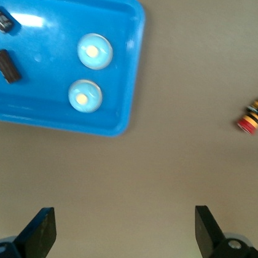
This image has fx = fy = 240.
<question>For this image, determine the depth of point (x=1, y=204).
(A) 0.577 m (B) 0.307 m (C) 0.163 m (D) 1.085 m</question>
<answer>(A) 0.577 m</answer>
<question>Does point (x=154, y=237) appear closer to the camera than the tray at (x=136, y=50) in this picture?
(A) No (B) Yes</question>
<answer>(A) No</answer>
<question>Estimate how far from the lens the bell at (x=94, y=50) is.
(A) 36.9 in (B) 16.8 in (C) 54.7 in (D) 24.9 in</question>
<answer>(B) 16.8 in</answer>
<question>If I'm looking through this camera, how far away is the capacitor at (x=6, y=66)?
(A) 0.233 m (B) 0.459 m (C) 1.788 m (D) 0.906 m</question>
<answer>(B) 0.459 m</answer>
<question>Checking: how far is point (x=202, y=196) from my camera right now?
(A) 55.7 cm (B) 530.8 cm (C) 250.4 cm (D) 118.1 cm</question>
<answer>(A) 55.7 cm</answer>
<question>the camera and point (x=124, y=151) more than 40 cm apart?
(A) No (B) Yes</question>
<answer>(B) Yes</answer>
